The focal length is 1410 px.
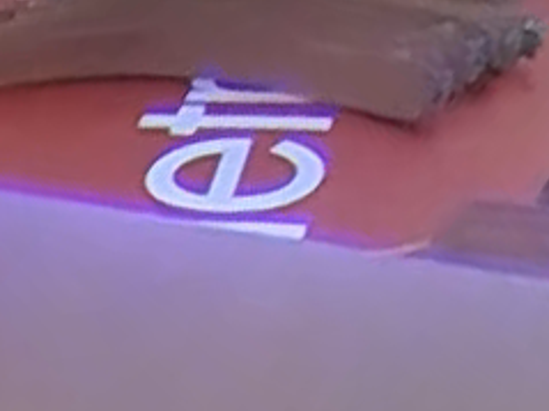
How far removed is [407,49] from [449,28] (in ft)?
0.052

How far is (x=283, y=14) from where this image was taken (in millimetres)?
536

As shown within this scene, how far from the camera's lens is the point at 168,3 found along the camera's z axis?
1.820 ft

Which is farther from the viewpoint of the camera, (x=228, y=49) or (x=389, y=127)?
(x=228, y=49)

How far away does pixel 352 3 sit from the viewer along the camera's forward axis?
547mm

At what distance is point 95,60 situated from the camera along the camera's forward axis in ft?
1.734

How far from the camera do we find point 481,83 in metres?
0.500

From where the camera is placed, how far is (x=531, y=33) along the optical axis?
1.665 feet

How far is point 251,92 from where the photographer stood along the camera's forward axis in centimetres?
49.5

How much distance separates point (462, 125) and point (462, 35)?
3.6 cm

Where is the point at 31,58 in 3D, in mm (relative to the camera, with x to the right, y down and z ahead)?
(-93, -56, 533)

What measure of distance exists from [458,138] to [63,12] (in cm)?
18.1

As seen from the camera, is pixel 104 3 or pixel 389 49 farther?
pixel 104 3

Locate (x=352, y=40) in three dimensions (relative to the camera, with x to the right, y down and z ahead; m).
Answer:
(0.028, -0.059, 0.513)

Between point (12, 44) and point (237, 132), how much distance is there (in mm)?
120

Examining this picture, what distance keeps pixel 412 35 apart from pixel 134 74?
0.101 m

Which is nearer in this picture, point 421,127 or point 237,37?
point 421,127

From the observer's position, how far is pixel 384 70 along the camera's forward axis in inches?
19.15

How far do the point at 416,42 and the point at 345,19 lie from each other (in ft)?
0.145

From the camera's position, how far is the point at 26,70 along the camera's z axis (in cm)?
53.2

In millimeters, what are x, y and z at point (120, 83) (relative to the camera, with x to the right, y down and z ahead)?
(-55, -44, 506)
